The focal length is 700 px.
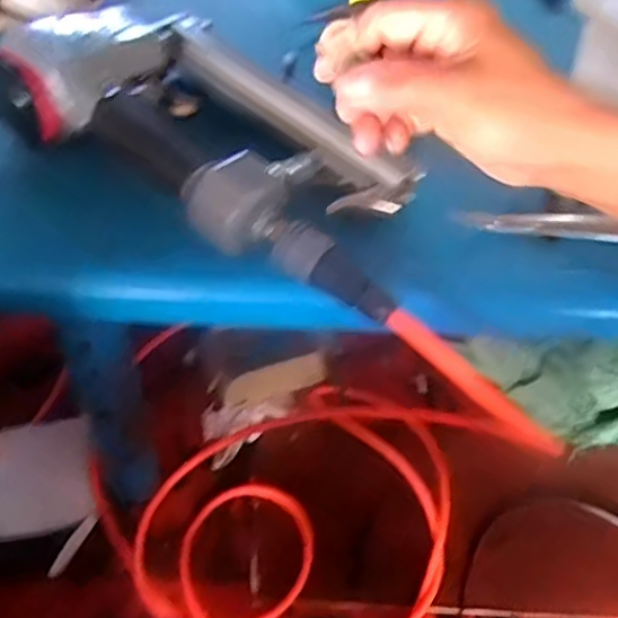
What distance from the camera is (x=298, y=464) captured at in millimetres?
857

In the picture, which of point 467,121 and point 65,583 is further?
point 65,583

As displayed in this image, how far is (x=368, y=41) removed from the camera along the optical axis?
316 mm

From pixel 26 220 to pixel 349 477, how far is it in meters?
0.565

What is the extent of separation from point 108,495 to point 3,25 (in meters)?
0.483

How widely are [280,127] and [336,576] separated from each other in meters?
0.597

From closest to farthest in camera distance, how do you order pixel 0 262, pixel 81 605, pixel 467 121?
pixel 467 121 → pixel 0 262 → pixel 81 605

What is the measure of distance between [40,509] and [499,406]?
58.3 centimetres

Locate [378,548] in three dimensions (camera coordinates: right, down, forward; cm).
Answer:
(8.5, 29.3, 86.5)

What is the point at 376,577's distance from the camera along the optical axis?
86.2 cm

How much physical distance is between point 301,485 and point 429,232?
0.502 m

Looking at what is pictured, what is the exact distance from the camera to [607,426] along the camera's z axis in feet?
2.964

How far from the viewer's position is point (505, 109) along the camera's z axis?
288 mm

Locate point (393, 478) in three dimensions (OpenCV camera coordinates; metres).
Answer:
(0.102, 0.207, 0.861)

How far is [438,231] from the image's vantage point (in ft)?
1.439

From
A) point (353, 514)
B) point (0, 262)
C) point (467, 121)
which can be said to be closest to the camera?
point (467, 121)

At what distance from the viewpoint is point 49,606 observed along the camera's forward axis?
776 millimetres

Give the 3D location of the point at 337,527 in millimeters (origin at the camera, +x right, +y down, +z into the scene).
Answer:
(35, 266, 859)

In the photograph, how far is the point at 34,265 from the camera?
40.3 cm

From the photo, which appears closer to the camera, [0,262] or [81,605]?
[0,262]

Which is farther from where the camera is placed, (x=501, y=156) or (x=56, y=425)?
(x=56, y=425)

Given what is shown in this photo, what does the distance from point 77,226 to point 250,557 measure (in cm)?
51.3

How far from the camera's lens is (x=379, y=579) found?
33.91 inches
